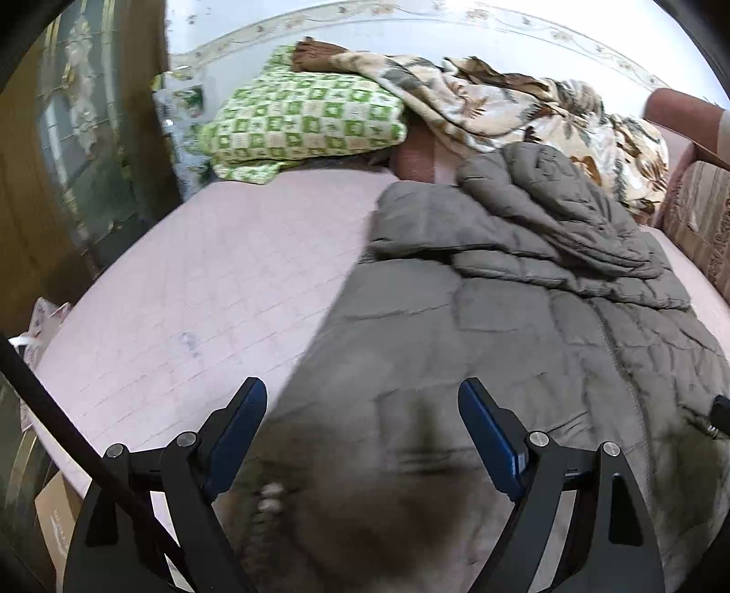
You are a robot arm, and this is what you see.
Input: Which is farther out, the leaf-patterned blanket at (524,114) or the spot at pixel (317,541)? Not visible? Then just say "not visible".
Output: the leaf-patterned blanket at (524,114)
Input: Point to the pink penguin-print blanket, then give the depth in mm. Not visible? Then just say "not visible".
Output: not visible
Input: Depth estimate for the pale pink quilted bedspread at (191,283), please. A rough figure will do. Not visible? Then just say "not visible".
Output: 313 mm
